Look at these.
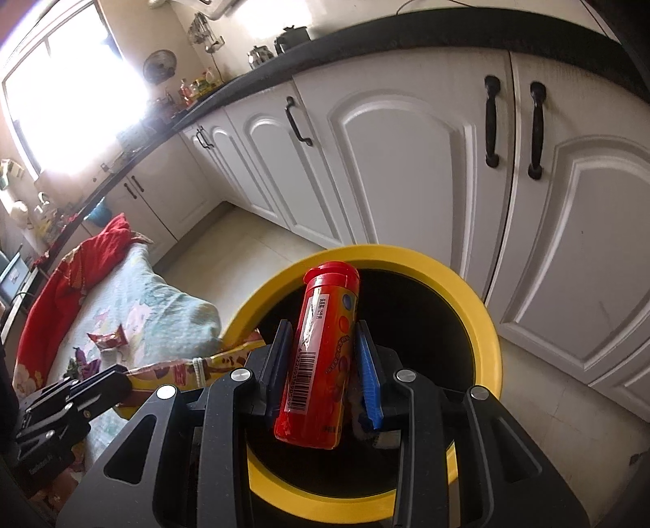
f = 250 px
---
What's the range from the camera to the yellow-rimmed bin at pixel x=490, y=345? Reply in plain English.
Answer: Roughly 0.157 meters from the viewpoint.
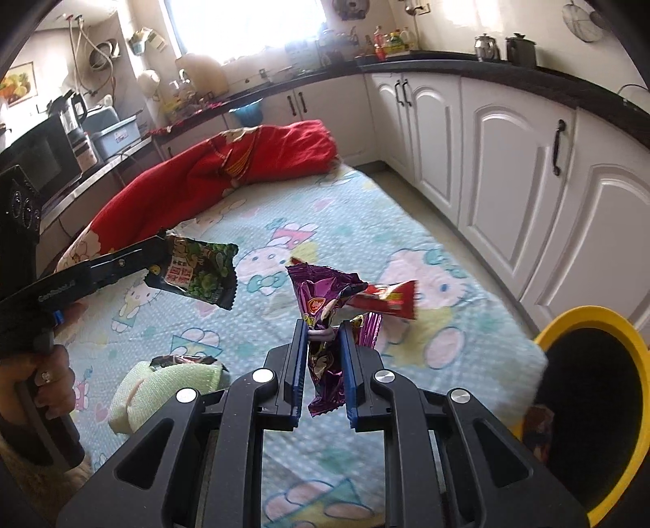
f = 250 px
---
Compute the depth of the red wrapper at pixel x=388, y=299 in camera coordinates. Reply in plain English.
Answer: The red wrapper at pixel x=388, y=299 sits about 0.184 meters away.
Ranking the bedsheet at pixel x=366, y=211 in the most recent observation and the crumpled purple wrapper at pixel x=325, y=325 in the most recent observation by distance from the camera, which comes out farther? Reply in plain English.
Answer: The bedsheet, by depth.
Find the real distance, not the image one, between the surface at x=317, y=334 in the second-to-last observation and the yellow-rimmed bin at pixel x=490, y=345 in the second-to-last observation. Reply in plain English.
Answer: Around 0.147 meters.
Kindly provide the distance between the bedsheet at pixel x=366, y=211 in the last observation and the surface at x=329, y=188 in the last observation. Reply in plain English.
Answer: Approximately 0.091 meters.
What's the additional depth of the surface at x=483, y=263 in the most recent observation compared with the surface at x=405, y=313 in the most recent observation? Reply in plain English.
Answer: The surface at x=483, y=263 in the most recent observation is 0.634 meters farther back.
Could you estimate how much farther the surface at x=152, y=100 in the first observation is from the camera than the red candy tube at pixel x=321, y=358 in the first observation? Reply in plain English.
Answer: 1.166 meters.
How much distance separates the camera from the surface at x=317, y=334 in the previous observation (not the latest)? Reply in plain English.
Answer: It's 0.106 meters away.
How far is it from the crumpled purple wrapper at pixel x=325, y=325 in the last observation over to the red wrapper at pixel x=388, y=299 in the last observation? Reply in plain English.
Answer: ~0.083 meters
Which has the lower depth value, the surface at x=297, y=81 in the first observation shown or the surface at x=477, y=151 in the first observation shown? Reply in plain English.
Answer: The surface at x=477, y=151 in the first observation shown, it seems.
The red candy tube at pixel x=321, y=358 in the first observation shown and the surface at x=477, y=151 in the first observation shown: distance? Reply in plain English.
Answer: Around 0.333 meters.
